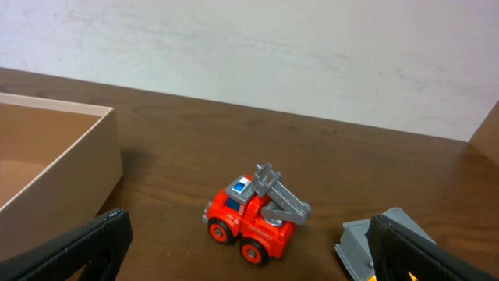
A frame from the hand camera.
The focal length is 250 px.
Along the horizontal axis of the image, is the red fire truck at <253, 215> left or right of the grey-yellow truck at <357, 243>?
Left

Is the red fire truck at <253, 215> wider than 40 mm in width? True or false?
True

